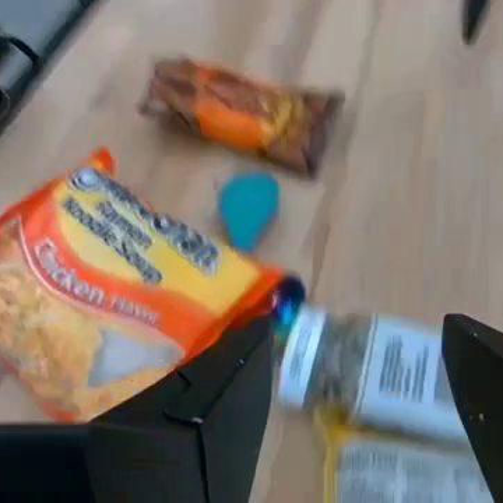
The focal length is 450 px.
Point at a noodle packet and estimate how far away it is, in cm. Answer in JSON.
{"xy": [98, 292], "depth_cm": 20.7}
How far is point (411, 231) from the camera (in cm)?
27.2
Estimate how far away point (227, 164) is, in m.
0.29
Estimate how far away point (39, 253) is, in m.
0.21
